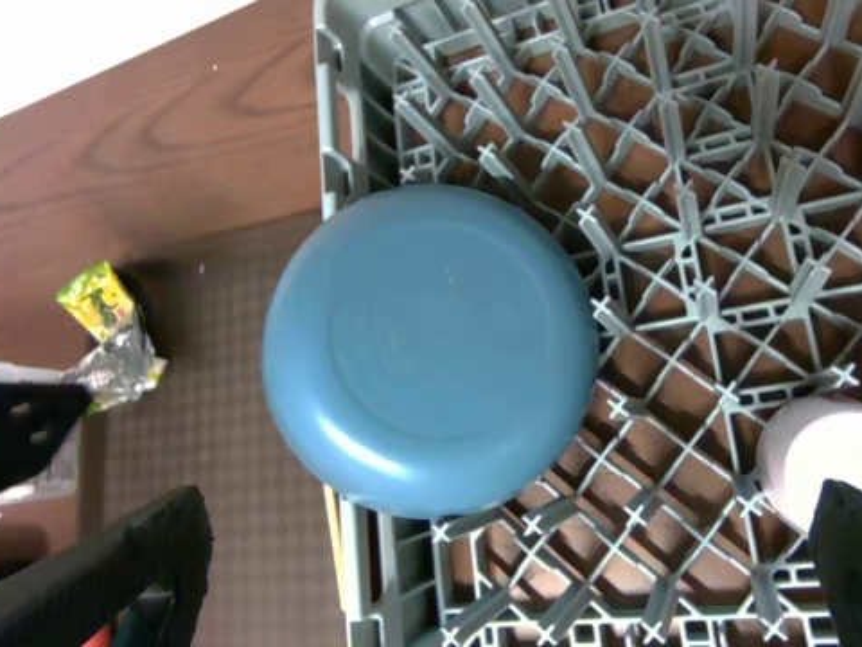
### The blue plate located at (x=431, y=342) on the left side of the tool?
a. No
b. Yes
b

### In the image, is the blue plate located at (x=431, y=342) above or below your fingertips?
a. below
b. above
b

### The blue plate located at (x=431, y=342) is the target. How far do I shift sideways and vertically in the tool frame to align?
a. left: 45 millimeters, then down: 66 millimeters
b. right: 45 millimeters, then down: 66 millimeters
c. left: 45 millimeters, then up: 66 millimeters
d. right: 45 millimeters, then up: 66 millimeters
a

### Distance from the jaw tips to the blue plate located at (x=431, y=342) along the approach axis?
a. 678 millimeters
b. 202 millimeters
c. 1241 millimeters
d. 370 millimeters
b

